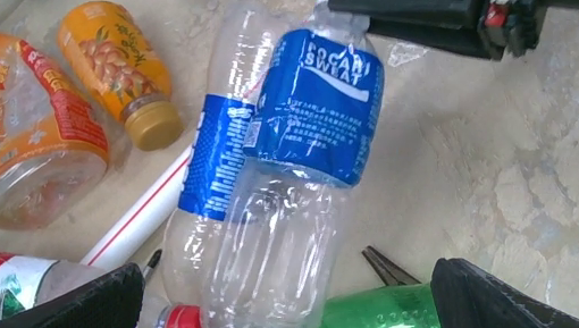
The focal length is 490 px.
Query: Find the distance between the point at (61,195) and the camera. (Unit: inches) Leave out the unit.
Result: 15.6
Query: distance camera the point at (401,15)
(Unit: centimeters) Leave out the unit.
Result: 22.9
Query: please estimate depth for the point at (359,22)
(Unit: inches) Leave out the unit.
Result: 9.6
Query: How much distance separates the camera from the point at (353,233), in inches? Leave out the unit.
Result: 13.7
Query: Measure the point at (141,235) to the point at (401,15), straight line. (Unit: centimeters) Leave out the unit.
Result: 24.6
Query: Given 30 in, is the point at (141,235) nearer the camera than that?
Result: yes
